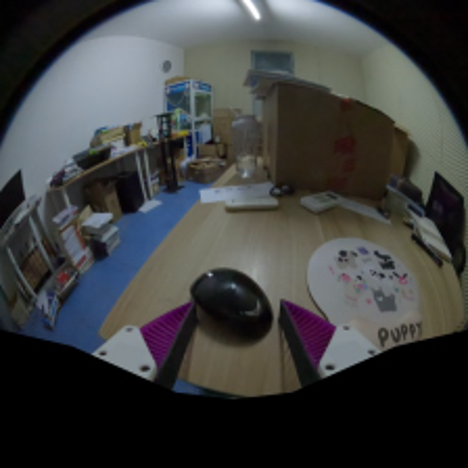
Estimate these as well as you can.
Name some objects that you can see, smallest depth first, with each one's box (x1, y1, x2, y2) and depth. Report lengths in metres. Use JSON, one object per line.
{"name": "round white mouse pad", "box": [307, 238, 418, 326], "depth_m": 0.227}
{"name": "white calculator", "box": [301, 192, 341, 213], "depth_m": 0.411}
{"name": "white keyboard", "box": [226, 196, 278, 211], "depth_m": 0.414}
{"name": "large cardboard box", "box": [263, 84, 395, 198], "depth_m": 0.422}
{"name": "white paper sheet", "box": [201, 182, 274, 203], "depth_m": 0.511}
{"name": "stack of books", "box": [81, 213, 119, 257], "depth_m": 1.280}
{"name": "large cardboard box", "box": [84, 180, 121, 221], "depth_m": 1.578}
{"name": "black speaker", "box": [115, 171, 144, 213], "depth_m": 1.838}
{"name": "white paper sheet", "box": [138, 201, 163, 213], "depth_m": 2.136}
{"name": "large cardboard box", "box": [213, 109, 242, 144], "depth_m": 2.767}
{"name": "large cardboard box", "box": [198, 142, 226, 159], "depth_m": 3.004}

